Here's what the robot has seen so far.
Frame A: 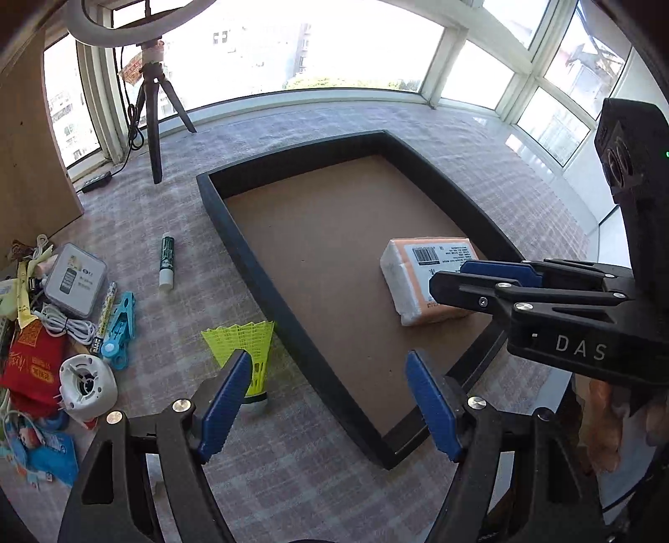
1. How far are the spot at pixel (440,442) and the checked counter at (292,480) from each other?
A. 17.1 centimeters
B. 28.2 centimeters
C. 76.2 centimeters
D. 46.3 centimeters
A
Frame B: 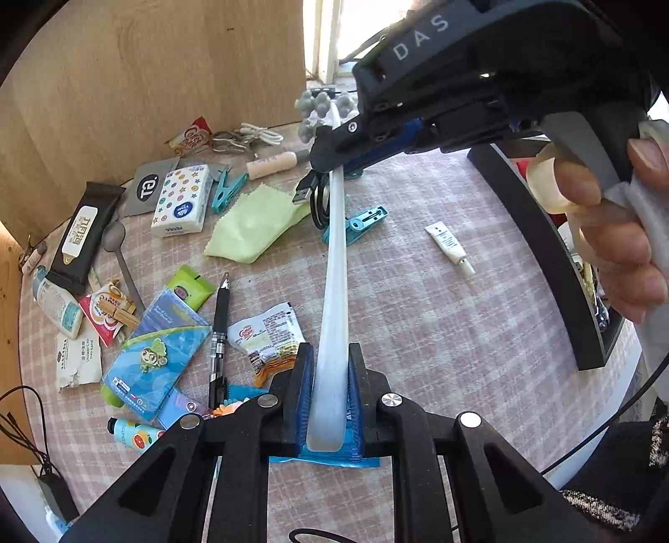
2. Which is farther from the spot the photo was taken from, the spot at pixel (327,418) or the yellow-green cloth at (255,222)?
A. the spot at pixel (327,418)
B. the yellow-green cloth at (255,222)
B
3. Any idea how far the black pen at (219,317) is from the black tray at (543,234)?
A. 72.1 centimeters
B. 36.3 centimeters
B
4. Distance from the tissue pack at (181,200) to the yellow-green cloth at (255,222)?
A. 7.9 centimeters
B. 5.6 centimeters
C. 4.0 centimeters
A
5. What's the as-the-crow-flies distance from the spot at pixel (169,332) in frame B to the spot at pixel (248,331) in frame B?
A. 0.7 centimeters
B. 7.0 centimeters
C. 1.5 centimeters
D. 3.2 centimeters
B
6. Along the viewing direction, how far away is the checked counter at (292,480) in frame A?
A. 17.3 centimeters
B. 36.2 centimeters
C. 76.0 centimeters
A
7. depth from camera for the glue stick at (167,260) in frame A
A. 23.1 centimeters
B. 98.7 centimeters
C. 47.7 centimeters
A
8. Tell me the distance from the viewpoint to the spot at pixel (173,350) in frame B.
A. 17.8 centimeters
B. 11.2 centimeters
A
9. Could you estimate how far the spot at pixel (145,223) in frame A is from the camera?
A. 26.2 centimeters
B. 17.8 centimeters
A
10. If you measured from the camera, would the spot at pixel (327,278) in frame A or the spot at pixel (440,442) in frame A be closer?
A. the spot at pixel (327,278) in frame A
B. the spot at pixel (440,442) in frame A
B
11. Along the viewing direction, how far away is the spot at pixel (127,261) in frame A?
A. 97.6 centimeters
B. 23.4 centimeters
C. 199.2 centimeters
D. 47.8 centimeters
B
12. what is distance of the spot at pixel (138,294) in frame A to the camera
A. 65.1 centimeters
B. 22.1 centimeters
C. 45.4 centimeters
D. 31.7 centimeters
B
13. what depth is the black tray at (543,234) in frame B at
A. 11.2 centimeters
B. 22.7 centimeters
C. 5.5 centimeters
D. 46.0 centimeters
B
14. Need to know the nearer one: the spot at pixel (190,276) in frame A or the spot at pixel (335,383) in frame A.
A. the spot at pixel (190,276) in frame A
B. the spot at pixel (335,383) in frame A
B
